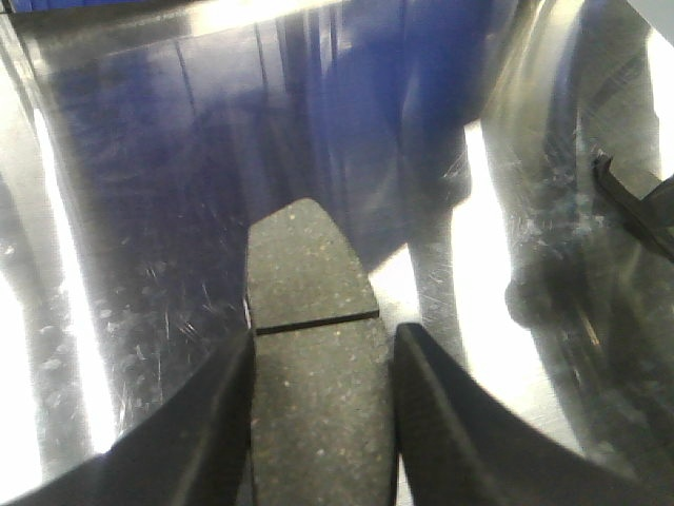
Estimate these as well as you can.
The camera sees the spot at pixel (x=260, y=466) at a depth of 4.2 inches.
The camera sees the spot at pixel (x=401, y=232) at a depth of 14.3 inches.
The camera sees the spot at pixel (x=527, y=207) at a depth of 15.3 inches.
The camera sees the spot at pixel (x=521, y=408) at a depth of 11.9 inches.
